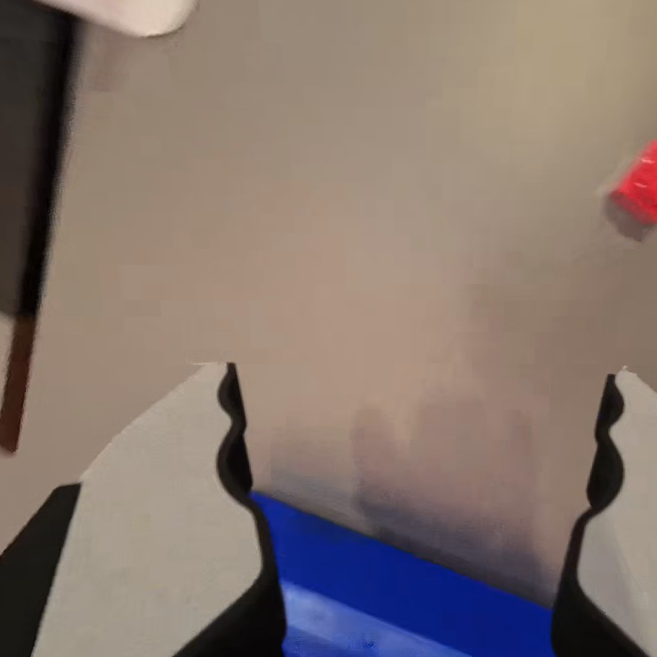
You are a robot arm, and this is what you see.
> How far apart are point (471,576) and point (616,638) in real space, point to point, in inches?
14.6 in.
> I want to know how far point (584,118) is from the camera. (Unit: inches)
12.5 in.
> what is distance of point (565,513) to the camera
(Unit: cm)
35.0 cm.
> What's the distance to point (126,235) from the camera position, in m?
0.426 m.
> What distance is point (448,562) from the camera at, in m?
0.385 m.
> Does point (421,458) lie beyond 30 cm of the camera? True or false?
True.
